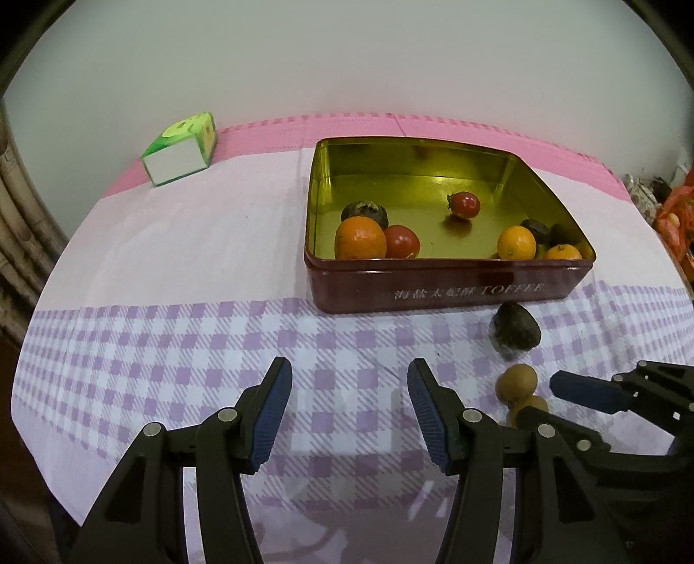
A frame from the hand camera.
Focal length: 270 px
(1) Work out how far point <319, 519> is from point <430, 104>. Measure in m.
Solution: 0.588
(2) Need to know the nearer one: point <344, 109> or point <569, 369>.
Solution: point <569, 369>
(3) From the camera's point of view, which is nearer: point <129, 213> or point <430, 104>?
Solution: point <129, 213>
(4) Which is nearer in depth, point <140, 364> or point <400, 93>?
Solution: point <140, 364>
